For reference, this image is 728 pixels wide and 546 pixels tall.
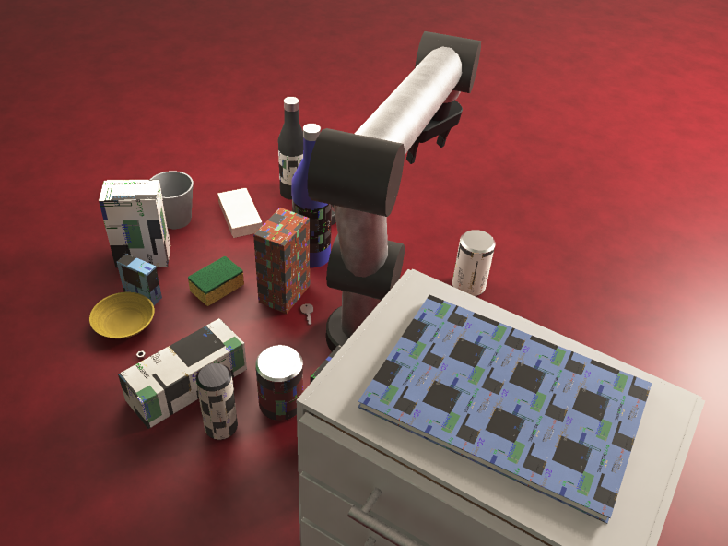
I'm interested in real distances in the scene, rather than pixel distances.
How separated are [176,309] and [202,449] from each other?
315 millimetres

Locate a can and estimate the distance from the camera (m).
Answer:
(279, 382), 1.134 m

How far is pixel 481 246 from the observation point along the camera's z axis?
136.0 centimetres

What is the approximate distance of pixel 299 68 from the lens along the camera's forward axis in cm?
206.0

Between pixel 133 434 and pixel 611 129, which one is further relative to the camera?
pixel 611 129

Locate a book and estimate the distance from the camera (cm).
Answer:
[512, 404], 66.7 cm

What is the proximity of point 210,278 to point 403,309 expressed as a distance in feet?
2.316

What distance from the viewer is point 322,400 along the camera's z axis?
0.672 m

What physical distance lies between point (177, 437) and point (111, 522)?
0.161 m

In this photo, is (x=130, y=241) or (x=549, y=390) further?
(x=130, y=241)

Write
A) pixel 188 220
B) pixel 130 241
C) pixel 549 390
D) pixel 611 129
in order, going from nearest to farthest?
pixel 549 390, pixel 130 241, pixel 188 220, pixel 611 129

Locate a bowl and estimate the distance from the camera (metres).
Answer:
[122, 314], 1.354 metres

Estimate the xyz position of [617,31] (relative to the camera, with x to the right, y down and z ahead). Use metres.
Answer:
(0.802, -0.761, 2.328)

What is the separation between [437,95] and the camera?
3.949 feet

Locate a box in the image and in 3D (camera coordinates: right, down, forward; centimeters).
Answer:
[282,259], at (-14.3, -2.3, 128.7)

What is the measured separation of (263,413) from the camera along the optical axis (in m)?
1.210

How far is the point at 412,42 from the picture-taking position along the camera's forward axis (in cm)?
220.6

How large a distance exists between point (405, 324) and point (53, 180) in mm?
1187

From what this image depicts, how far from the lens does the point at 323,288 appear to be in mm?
1435

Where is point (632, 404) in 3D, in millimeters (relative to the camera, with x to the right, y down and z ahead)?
(245, 120, 673)

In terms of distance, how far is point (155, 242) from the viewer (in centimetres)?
141.2
